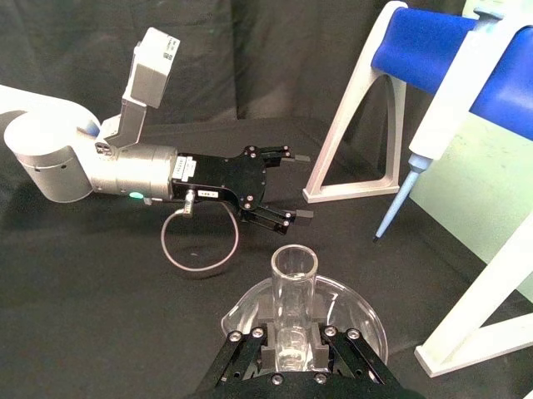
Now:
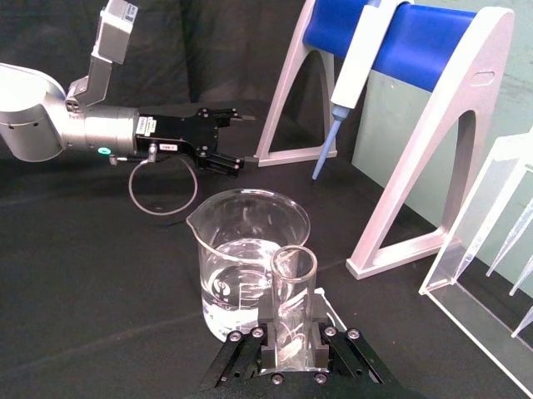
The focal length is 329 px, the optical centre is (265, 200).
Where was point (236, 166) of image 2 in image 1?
[286, 222]
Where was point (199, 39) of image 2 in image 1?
[250, 52]
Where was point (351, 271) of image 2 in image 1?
[421, 363]
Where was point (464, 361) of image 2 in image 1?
out of view
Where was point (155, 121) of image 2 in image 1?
[194, 162]
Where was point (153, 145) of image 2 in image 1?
[191, 191]
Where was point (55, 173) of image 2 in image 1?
[90, 201]
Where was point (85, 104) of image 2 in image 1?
[116, 147]
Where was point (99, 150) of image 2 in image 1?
[131, 194]
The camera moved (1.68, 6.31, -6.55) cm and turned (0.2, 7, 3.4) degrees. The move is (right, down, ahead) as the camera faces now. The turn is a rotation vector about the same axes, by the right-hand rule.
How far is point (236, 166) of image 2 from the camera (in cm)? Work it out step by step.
Same point in image 1: (286, 222)
Lens distortion: small
Without the rotation = (286, 222) rotated by (-0.2, -7, -3.4) degrees = (247, 223)
Shift in y = 223 - 166 = 57 px
Pixels from centre = 223 - 200 = 23 px
Depth = (focal length · move down - pixels from centre · move ahead) / shift = (329 · 6.31 - 23 · (-6.55)) / 57 = (2075.99 - (-150.65)) / 57 = 2226.64 / 57 = 39.1 cm
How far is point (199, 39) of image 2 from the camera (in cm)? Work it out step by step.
Same point in image 1: (250, 52)
Lens distortion: small
Without the rotation = (250, 52) rotated by (-0.2, -7, -3.4) degrees = (200, 54)
Shift in y = 54 - 39 = 15 px
Pixels from centre = 54 - 200 = -146 px
Depth = (focal length · move down - pixels from centre · move ahead) / shift = (329 · 6.31 - (-146) · (-6.55)) / 15 = (2075.99 - 956.3) / 15 = 1119.69 / 15 = 74.6 cm
